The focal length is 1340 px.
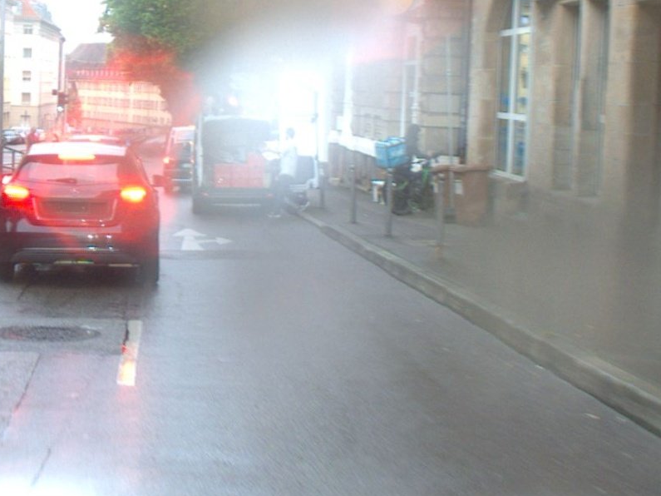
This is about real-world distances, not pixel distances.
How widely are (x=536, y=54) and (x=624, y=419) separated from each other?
1297 cm

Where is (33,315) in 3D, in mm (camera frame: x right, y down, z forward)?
(-2935, 652, 13166)

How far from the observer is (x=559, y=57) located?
60.4 ft

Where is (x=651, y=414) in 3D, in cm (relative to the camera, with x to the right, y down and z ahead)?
(174, 86, 768)

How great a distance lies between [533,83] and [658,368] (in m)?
12.2

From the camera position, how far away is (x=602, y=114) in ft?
56.8

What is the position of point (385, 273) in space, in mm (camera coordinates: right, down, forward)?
(635, 279, 16046)

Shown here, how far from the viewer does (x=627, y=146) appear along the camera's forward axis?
1570cm

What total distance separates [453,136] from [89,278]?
1067 cm

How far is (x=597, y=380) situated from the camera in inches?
339

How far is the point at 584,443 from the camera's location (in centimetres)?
750

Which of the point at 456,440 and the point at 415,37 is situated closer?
the point at 456,440

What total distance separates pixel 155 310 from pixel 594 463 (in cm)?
618

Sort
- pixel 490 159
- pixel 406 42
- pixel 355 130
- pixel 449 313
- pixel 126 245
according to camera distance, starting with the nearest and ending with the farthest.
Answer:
pixel 449 313, pixel 126 245, pixel 490 159, pixel 406 42, pixel 355 130

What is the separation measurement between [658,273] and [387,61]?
1766 centimetres

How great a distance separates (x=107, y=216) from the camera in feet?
43.5

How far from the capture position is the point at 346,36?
40.0 metres

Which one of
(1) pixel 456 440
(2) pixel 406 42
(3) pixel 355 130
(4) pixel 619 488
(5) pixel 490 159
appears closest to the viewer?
(4) pixel 619 488

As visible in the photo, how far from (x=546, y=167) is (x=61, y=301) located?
8.35 metres

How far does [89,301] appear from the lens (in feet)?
42.5

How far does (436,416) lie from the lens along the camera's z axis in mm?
8152

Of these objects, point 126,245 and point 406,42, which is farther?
point 406,42

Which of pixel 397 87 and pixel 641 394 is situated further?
pixel 397 87
